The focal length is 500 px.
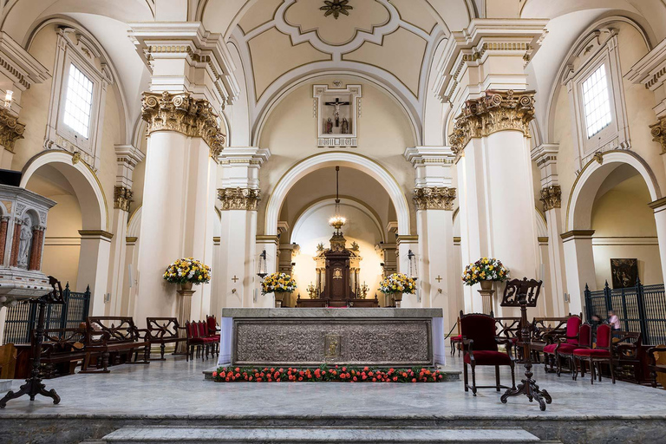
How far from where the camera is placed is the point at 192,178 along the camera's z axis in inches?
384

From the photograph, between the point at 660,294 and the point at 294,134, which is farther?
the point at 294,134

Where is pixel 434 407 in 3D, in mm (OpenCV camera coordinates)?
(936, 1715, 4605)

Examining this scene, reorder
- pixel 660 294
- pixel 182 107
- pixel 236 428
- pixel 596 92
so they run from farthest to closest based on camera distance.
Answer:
pixel 596 92
pixel 660 294
pixel 182 107
pixel 236 428

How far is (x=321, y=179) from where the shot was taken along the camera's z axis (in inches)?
954

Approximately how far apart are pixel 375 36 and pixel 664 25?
7894mm

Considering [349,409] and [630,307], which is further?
[630,307]

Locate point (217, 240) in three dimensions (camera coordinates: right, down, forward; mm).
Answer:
(-4132, 665, 17750)

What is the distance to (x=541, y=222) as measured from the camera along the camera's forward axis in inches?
624

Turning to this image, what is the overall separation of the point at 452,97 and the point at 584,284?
22.6 feet

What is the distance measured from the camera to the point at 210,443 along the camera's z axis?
150 inches

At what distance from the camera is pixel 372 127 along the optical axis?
1727 centimetres

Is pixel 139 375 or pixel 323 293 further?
pixel 323 293

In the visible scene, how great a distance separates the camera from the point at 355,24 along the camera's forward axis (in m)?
15.5

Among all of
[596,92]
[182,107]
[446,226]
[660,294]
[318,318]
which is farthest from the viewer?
[446,226]

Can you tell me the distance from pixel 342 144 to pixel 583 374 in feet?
37.6

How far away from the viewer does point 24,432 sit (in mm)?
4141

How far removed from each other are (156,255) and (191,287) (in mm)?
865

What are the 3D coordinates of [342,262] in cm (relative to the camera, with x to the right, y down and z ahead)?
(48, 195, 2408)

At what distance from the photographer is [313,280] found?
1018 inches

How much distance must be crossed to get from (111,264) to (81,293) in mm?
2481

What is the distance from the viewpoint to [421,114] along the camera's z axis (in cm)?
1672

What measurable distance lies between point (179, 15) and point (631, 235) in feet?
50.4
